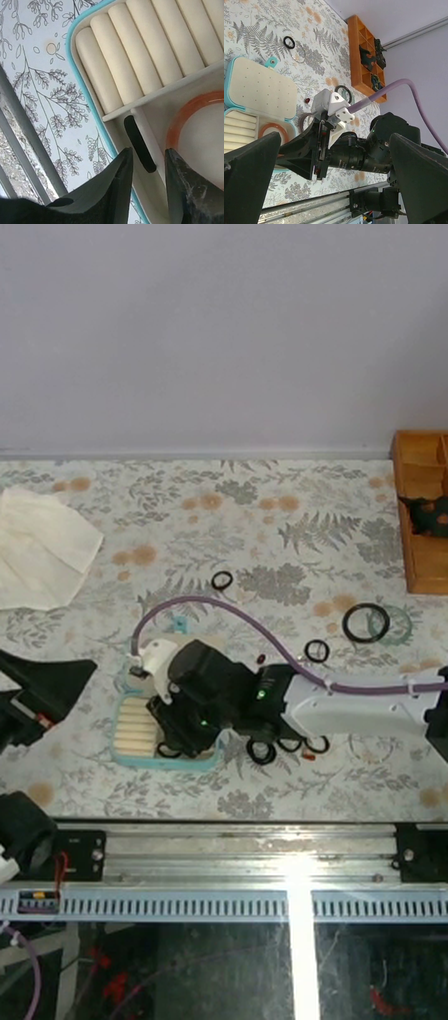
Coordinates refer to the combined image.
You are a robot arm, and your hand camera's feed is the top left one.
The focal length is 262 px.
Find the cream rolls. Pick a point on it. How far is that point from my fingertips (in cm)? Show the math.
Where the fingertips would meet: at (149, 153), depth ≈ 14.9 cm
Cream rolls: at (154, 31), depth ≈ 16.0 cm
Ahead = object depth - fingertip depth = 16.0 - 14.9 = 1.1 cm
Right of the fingertips ≈ 0.4 cm
Down from the fingertips ≈ -7.3 cm
Distance = sqrt(ahead^2 + right^2 + down^2) = sqrt(1.1^2 + 0.4^2 + (-7.3)^2) = 7.4 cm
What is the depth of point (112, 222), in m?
0.069
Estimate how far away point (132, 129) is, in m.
0.172
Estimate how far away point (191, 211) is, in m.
0.062
